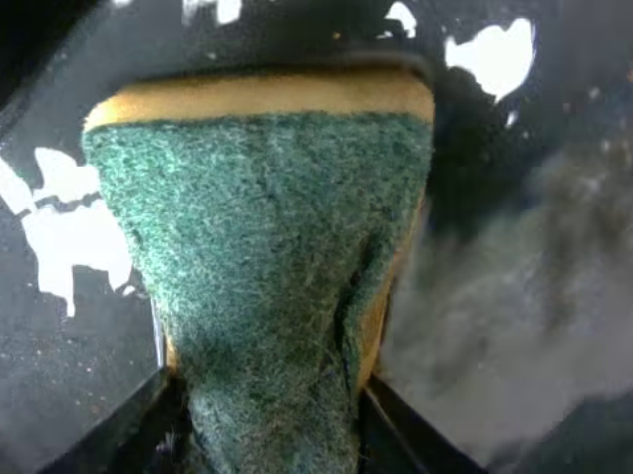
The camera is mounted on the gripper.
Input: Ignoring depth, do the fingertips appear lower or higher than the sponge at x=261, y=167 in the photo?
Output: lower
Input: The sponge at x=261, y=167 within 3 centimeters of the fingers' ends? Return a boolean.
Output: false
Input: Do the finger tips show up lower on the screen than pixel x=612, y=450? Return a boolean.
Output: false
